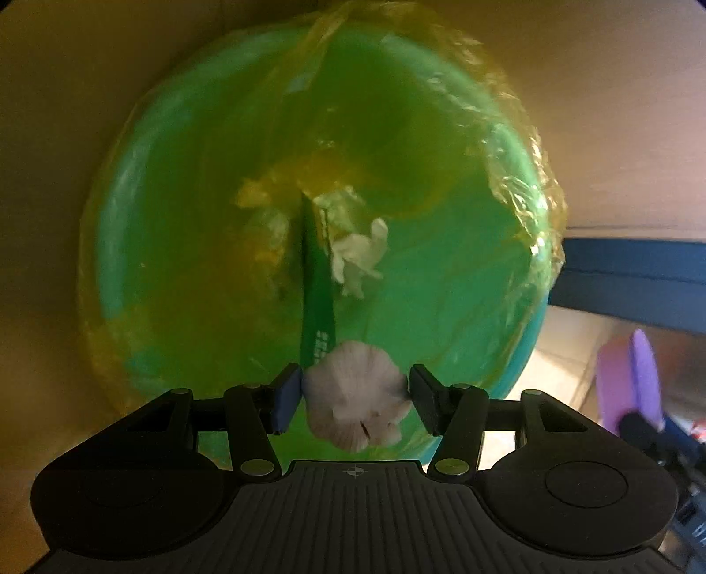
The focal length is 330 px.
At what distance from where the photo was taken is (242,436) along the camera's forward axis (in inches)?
2.87

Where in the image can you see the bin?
(132, 212)

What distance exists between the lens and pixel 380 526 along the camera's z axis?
45 millimetres

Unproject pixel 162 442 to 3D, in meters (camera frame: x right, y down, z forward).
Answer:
(-0.045, 0.036, 0.062)

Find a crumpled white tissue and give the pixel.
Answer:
[359,255]

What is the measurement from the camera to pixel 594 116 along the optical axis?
0.548ft

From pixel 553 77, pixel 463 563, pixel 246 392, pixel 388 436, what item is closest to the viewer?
pixel 463 563

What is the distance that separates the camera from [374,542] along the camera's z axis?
42 millimetres

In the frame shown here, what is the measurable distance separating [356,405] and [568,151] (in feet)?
0.860

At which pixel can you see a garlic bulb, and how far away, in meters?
(353,397), 0.123 meters

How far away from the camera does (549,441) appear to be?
0.062 m

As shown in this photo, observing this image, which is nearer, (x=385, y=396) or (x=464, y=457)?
(x=464, y=457)

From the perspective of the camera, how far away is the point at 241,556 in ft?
0.120

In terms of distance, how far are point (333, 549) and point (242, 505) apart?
1.9cm

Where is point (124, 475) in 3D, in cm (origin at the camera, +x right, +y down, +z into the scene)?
(-4.8, 3.9, 4.8)

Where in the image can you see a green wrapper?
(316,282)

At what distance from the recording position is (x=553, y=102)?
0.581ft

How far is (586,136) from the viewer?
19.0cm

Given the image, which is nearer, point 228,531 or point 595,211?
point 228,531

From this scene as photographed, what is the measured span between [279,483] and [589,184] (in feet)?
1.078

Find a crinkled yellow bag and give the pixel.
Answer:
[507,145]
